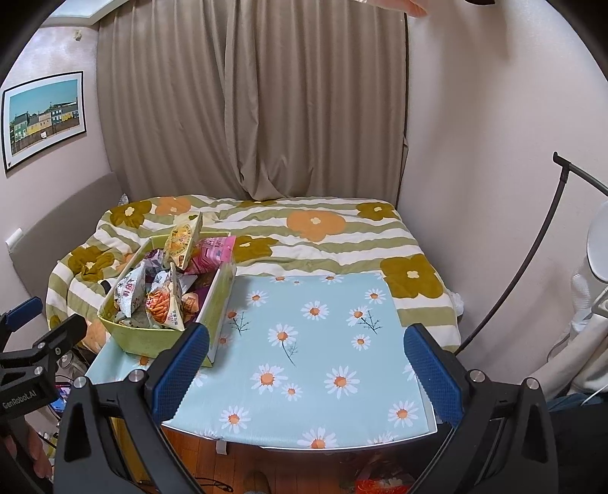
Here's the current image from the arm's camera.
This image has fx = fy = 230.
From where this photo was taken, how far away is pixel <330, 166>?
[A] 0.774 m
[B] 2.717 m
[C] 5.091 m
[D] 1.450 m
D

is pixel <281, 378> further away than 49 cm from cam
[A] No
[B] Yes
A

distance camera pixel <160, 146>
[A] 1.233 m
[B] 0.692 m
A

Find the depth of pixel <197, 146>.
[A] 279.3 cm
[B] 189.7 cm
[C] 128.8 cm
C

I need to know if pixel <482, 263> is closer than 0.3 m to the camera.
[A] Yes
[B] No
B

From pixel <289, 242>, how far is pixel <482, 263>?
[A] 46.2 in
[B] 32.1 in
B

